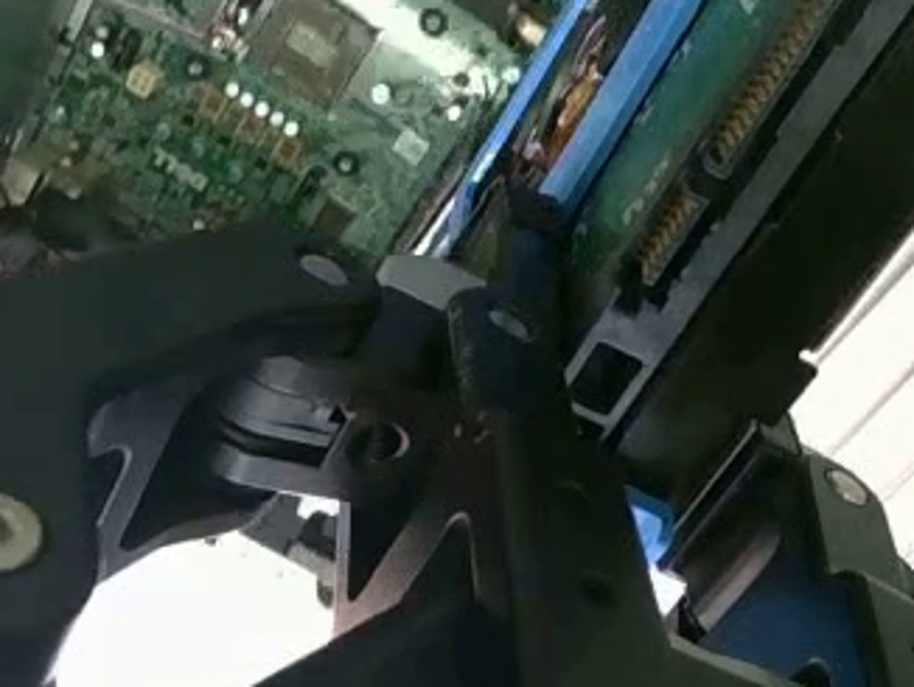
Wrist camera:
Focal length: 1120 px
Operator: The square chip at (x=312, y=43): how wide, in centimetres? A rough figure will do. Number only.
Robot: 4
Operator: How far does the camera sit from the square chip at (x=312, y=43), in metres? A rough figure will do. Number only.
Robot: 0.47
